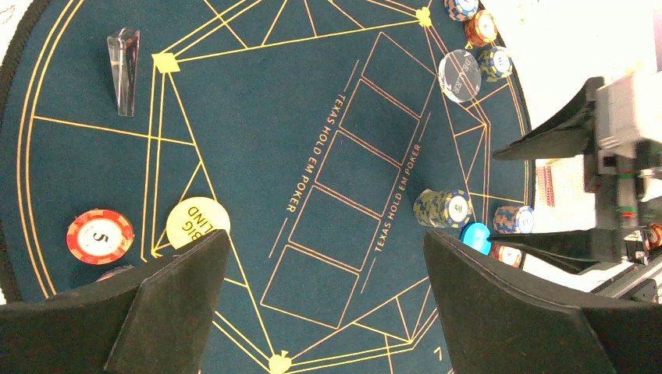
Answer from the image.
Question: To shove the yellow disc at [198, 216] toward the middle of the image, which side of it do you press on, right or left?
Answer: left

Question: Should the photographer's focus distance for the blue disc at [475, 237] be set farther or nearer compared with that for the yellow disc at [198, 216]?
Answer: farther

Question: Which side should I shove the blue disc at [475, 237] from, right or left, so it slides out of the frame across the more distant side edge?
Answer: right

Question: If the gripper swept sideways toward the yellow disc at [198, 216], which of its sides, left or right, would the gripper reach first, as seen from the camera?
Answer: right

Question: If this photo were mirrored left to right, would the blue disc at [475, 237] end up on the right half?
Answer: no

Question: If a function returns true when its first argument is nearer the camera, does `check(the yellow disc at [198, 216], the blue disc at [475, 237])` return true?
Answer: yes

